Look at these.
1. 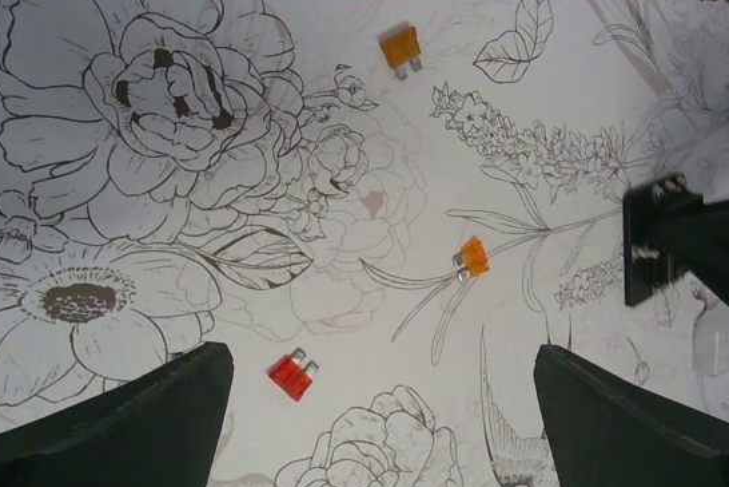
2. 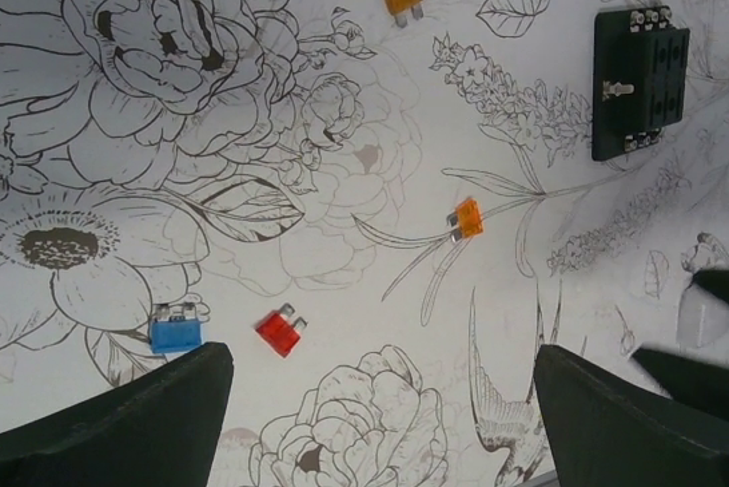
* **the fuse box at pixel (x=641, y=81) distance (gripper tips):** 0.267 m.
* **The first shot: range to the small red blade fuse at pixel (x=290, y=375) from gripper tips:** 0.101 m.
